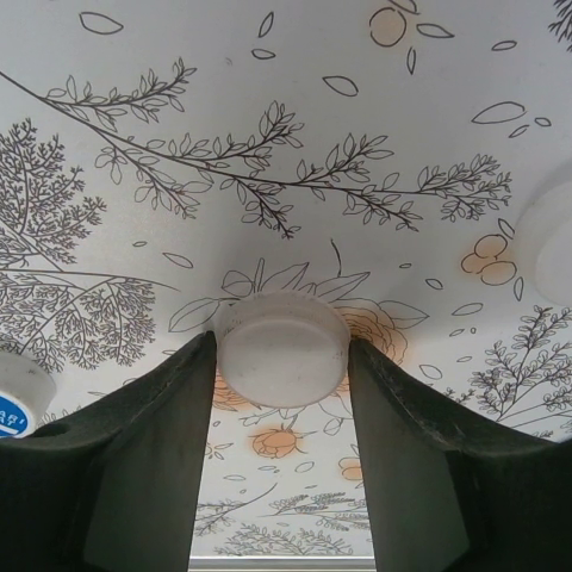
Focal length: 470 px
The white cap located at (279, 337) has a width of 0.038 m.
The camera is separated from the white cap located at (279, 337) by 0.132 m.
As the crow flies, the blue-topped cap located at (0, 393) to the white cap located at (279, 337) is 0.092 m.
